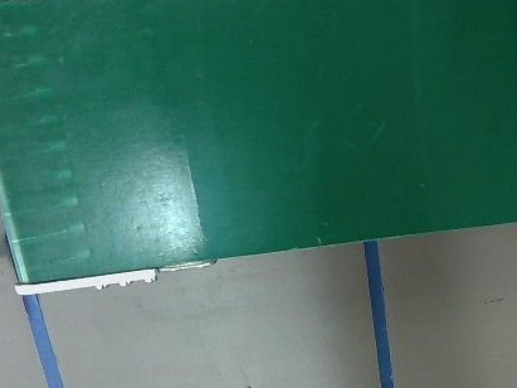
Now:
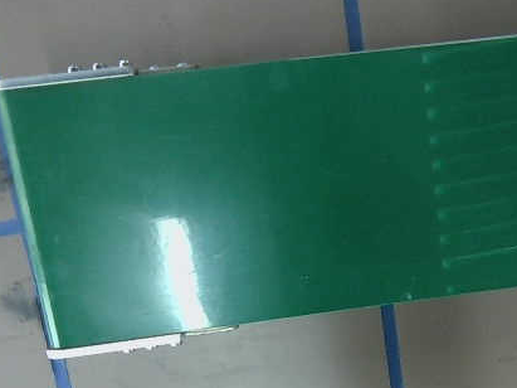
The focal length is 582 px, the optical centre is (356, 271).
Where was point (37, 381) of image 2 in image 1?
[9, 320]
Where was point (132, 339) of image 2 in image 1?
[104, 274]
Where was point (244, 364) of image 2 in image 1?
[224, 304]
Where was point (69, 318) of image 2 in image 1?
[37, 251]
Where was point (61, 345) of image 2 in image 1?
[29, 280]
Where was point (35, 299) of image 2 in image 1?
[4, 235]
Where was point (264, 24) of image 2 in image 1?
out of view
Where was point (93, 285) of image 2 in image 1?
[61, 217]
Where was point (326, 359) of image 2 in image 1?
[308, 300]
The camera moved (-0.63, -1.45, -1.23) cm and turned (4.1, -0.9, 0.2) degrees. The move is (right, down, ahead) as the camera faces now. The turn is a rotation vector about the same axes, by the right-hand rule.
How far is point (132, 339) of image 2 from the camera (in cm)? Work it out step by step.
Match in image 1: (104, 274)
Lens distortion: small
Without the rotation = (104, 274) rotated by (-4.1, 0.9, -0.2) degrees = (114, 316)
Disparity in y = 316 - 339 = -23 px
Pixels from centre = 316 - 271 = 45 px
Depth = (focal length × move down - pixels from centre × move ahead) / disparity = (582 × (-1.45) - 45 × (-1.23)) / (-23) = (-843.9 - (-55.35)) / (-23) = -788.55 / (-23) = 34.3 cm
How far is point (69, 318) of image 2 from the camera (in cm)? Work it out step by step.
Match in image 1: (37, 251)
Lens distortion: small
Without the rotation = (37, 251) rotated by (-4.1, 0.9, -0.2) degrees = (49, 294)
Disparity in y = 294 - 318 = -24 px
Pixels from centre = 294 - 271 = 23 px
Depth = (focal length × move down - pixels from centre × move ahead) / disparity = (582 × (-1.45) - 23 × (-1.23)) / (-24) = (-843.9 - (-28.29)) / (-24) = -815.61 / (-24) = 34.0 cm
